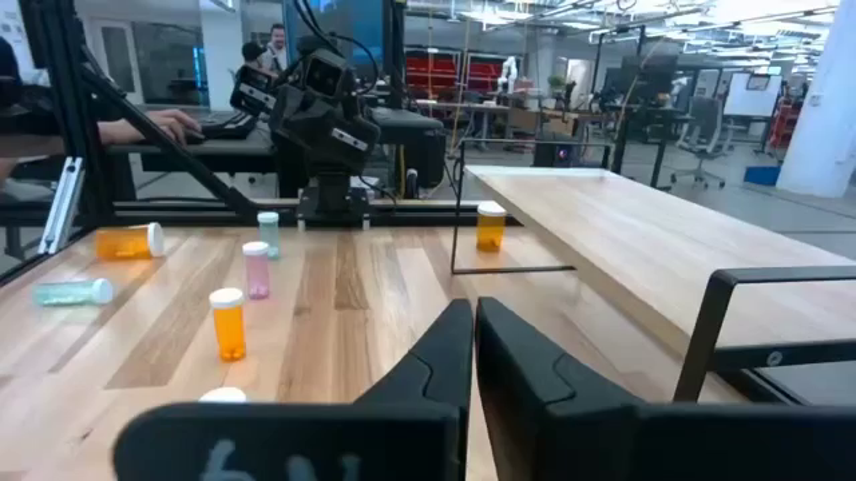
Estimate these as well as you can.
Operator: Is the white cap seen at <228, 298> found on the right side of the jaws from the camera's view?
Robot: No
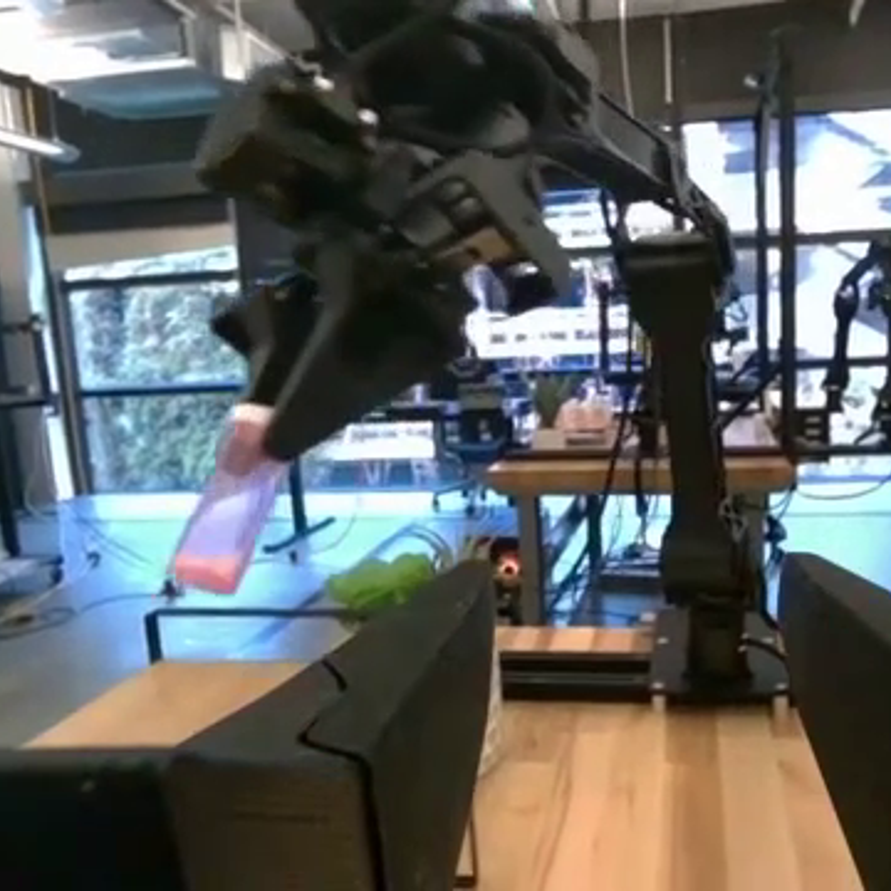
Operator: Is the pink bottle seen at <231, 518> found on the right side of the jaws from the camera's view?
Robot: No
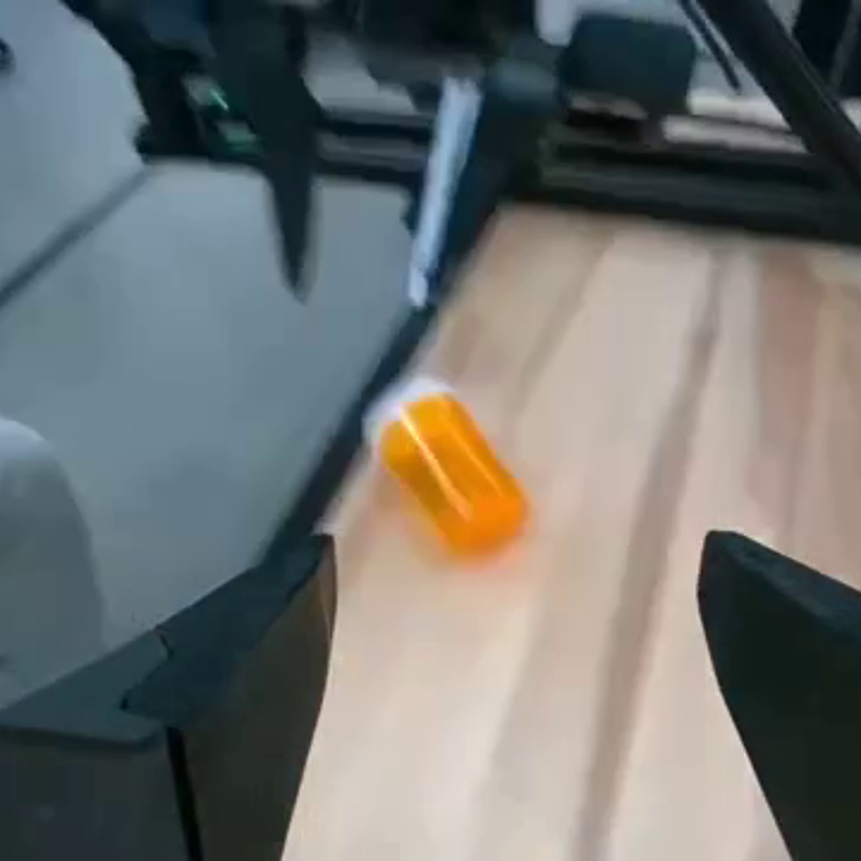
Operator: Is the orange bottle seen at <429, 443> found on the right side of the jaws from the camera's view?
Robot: No
